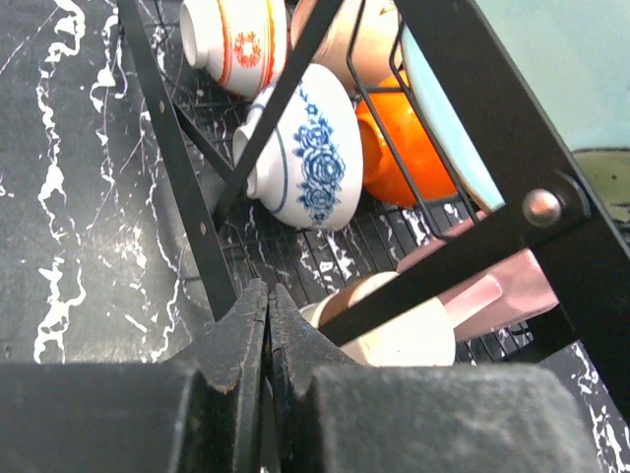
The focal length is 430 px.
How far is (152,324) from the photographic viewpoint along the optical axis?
10.74 inches

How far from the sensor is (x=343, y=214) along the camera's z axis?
0.278 m

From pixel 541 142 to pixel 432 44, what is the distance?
0.157 feet

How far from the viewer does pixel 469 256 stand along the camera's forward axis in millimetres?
146

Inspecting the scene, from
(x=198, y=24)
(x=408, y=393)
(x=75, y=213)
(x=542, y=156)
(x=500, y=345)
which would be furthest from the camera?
(x=500, y=345)

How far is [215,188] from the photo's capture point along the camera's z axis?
33.2cm

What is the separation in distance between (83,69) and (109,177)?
10.6 cm

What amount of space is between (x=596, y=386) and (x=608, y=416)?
0.027m

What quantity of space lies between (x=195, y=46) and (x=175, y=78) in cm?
7.1

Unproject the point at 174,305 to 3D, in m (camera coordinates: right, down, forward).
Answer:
(-0.097, 0.048, 0.285)

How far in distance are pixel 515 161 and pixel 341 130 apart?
136 millimetres

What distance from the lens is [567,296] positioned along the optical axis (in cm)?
12.9

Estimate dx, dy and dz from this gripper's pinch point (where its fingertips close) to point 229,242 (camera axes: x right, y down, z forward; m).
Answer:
(-0.049, -0.014, 0.178)

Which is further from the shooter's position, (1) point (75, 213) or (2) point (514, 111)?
(1) point (75, 213)

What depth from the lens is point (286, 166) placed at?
10.10 inches

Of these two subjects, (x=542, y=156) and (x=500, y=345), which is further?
(x=500, y=345)

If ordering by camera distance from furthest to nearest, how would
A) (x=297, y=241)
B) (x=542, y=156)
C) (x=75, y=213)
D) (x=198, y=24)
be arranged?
(x=297, y=241) > (x=198, y=24) > (x=75, y=213) > (x=542, y=156)

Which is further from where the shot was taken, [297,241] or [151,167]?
[297,241]

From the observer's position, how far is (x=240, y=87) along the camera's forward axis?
335 mm

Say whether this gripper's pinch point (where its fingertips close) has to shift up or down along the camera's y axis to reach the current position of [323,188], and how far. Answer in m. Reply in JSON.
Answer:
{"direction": "up", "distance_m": 0.048}

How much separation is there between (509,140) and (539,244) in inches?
1.25

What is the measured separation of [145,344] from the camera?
266 millimetres

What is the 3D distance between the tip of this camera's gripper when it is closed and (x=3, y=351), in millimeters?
188

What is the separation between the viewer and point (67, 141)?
0.981 ft

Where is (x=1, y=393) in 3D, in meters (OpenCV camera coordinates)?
(-0.024, 0.012, 0.030)

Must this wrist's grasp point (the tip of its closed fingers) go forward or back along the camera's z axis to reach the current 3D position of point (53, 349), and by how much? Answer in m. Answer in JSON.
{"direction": "forward", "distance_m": 0.091}

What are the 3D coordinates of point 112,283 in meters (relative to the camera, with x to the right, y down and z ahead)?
(-0.135, 0.031, 0.272)
